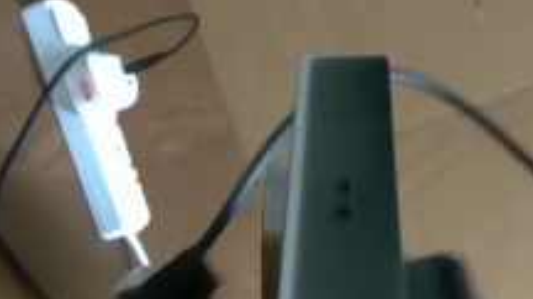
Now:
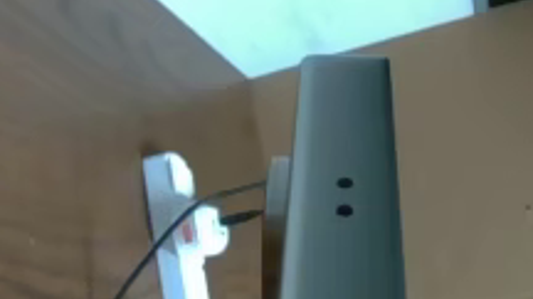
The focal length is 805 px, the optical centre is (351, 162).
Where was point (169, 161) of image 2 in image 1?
[52, 9]
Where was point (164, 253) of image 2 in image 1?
[63, 113]
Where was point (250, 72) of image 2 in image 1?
out of view
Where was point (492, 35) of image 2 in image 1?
out of view
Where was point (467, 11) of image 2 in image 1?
out of view
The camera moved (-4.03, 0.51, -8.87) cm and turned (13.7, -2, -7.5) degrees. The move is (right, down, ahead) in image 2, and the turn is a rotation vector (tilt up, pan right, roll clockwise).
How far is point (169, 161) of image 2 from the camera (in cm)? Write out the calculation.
Same point in image 1: (52, 9)
Lens distortion: small
With the camera's turn undone = (52, 9) rotated by (-13.7, 2, 7.5) degrees = (99, 169)
Shift in x = 99 - 169 = -70 px
Pixels from centre = 99 - 351 = -252 px
Depth = (focal length * move right - pixels from centre * move ahead) / shift = (805 * (-4.03) - (-252) * (-8.87)) / (-70) = (-3244.15 - 2235.24) / (-70) = -5479.39 / (-70) = 78.3 cm
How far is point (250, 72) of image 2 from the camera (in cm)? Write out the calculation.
Same point in image 1: out of view, so can't triangulate
Depth ≈ 123.5 cm
